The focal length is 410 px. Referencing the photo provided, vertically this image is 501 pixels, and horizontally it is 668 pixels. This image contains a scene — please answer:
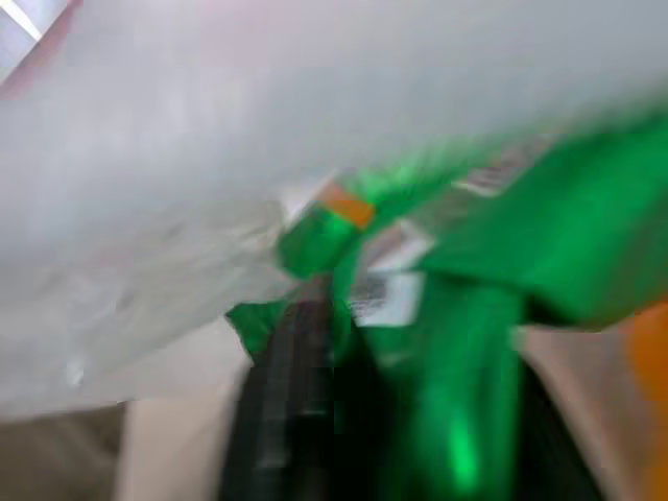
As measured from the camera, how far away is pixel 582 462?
0.195 feet

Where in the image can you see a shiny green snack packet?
[470, 314]

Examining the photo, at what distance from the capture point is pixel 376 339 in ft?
0.250
